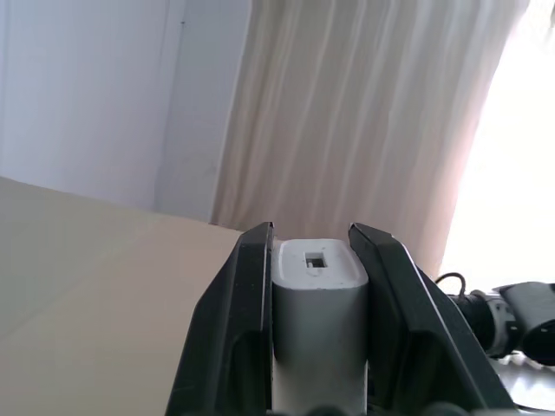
Input: How far does point (x=238, y=255) lie from the point of view of this shot (centimeters)? Round it. Answer in JSON.
Output: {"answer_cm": 8}
Input: please estimate depth for the charger @ (x=317, y=299)
[centimeters] Round it. Answer in JSON.
Output: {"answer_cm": 7}
Input: If I'm looking through this camera, how far away is point (x=496, y=299) (centimeters)? Round it. Answer in JSON.
Output: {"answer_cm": 33}
Input: point (x=297, y=288) or point (x=4, y=333) nearer to camera
Answer in JSON.
Output: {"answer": "point (x=297, y=288)"}
Input: Quick one: point (x=495, y=304) nearer the lens than point (x=198, y=342)? Answer in JSON.
Output: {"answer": false}
Input: What's the depth of point (x=310, y=248) in this frame (centimeters)? Round it. Answer in JSON.
Output: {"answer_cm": 9}
Input: Measure how far point (x=198, y=342) and point (x=310, y=248) are from each other. [centimeters] Round it. Answer in JSON.
Output: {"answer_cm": 4}
Input: Point (x=495, y=304) to the charger @ (x=317, y=299), how far (centimeters)? Round it. Answer in JSON.
Output: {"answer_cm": 33}
